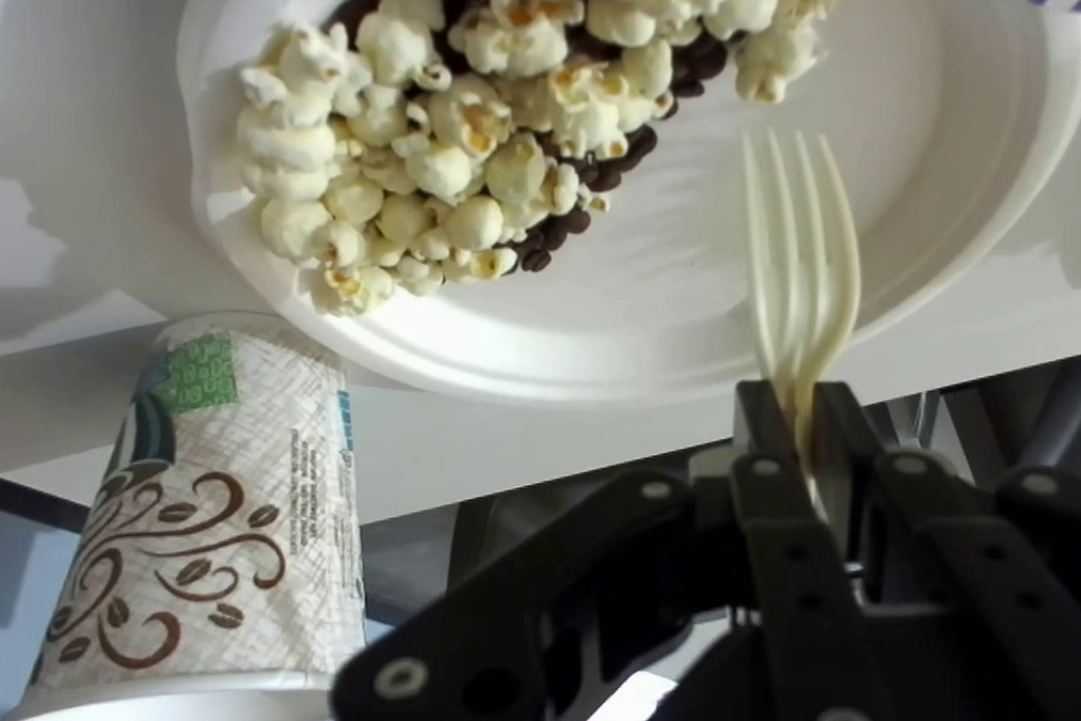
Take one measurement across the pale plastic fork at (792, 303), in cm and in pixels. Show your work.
Physical size ≈ 2.4 cm
Edges: (750, 305), (860, 300)
Size in pixels = √((860 − 750)² + (305 − 300)²) = 110 px
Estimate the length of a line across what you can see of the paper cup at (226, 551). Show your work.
Physical size ≈ 7.6 cm
Edges: (96, 500), (363, 604)
Size in pixels = √((363 − 96)² + (604 − 500)²) = 287 px
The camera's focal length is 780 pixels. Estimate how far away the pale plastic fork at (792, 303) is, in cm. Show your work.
Depth = focal length × physical size / size in pixels = 780 × 2.4 / 110 = 17.0 cm
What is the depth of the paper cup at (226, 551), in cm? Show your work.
Depth = focal length × physical size / size in pixels = 780 × 7.6 / 287 = 20.7 cm
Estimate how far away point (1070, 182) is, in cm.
25.6
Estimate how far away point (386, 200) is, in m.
0.191
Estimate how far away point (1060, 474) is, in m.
0.122
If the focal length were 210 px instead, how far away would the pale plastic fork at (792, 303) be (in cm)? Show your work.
Depth = focal length × physical size / size in pixels = 210 × 2.4 / 110 = 4.6 cm
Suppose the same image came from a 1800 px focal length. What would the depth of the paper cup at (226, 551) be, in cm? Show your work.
Depth = focal length × physical size / size in pixels = 1800 × 7.6 / 287 = 47.7 cm
